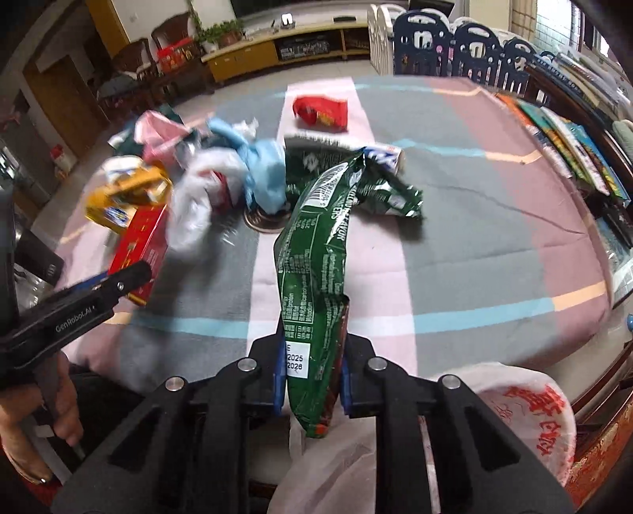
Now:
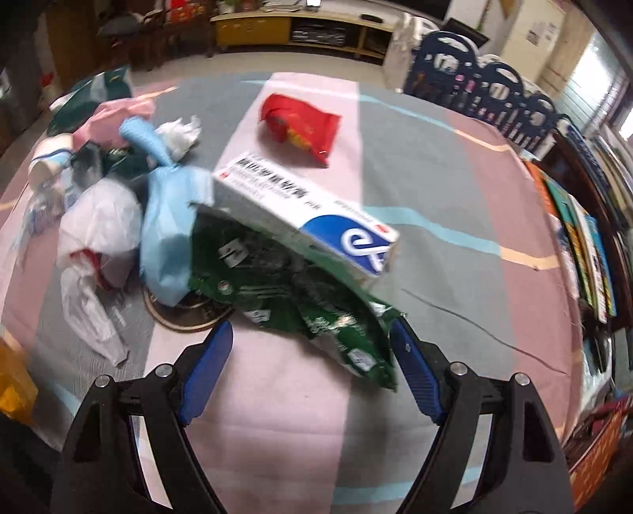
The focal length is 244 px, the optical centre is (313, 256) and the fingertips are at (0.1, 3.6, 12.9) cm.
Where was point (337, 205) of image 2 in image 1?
[359, 142]
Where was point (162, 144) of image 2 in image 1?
[240, 134]
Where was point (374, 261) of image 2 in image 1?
[390, 164]
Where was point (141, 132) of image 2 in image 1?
[225, 126]
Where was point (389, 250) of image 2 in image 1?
[397, 157]
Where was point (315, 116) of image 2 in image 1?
[331, 103]
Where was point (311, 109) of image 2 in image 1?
[327, 100]
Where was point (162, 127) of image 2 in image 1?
[233, 127]
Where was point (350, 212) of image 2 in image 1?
[369, 145]
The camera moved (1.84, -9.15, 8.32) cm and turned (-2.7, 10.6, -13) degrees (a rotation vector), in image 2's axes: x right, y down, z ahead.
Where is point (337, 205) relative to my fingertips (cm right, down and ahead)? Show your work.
In image 1: (359, 142)
Lens distortion: too large to triangulate
Depth ≈ 16.3 cm
Right of the camera = (x - centre x) * depth / focal length = (337 - 313) * 16.3 / 244 = 1.6 cm
Down from the camera = (y - centre y) * depth / focal length = (205 - 256) * 16.3 / 244 = -3.4 cm
Offset = (right, down, depth) - fingertips = (1.6, -3.4, 16.3) - (0.1, 3.6, 12.9) = (1.5, -7.0, 3.4) cm
Would the fingertips close on that exact spot? no
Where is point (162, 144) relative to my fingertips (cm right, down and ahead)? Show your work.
In image 1: (240, 134)
Lens distortion: too large to triangulate
Depth ≈ 15.3 cm
Right of the camera ≈ -12.1 cm
Down from the camera ≈ -9.0 cm
Offset = (right, down, depth) - fingertips = (-12.1, -9.0, 15.3) - (0.1, 3.6, 12.9) = (-12.2, -12.6, 2.4) cm
Would the fingertips close on that exact spot? no
